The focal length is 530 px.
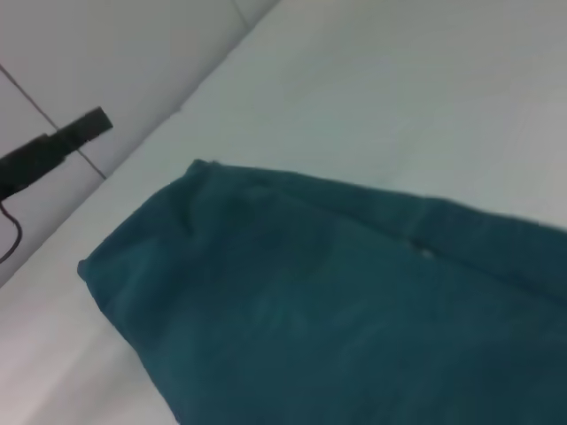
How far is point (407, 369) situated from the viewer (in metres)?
0.331

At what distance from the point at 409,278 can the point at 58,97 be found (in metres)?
0.620

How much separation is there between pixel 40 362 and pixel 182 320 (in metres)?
0.192

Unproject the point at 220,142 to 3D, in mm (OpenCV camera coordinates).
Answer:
(-92, -96, 716)

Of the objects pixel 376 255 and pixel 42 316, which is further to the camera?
pixel 42 316

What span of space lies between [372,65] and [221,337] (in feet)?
1.260

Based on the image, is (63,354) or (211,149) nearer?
(63,354)

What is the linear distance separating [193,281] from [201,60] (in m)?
0.552

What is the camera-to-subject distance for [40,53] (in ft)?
2.484

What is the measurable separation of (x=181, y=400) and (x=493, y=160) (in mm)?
304

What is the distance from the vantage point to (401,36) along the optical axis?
66.3cm

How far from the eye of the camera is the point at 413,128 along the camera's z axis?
1.678ft

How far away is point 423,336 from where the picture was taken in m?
0.342

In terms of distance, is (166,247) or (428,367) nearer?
(428,367)

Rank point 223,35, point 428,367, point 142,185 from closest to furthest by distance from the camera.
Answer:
point 428,367 < point 142,185 < point 223,35

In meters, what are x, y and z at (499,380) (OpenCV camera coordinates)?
(0.115, 0.091, 0.297)

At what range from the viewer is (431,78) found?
55.9 centimetres

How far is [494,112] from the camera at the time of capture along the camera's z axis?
46.8 cm

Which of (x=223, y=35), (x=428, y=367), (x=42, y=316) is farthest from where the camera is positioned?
(x=223, y=35)

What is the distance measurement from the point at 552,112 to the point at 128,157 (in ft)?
2.068

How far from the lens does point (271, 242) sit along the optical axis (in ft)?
1.603

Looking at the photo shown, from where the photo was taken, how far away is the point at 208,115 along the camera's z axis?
0.805 metres

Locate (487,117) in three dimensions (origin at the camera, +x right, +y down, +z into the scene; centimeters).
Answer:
(17.1, -8.4, 46.7)
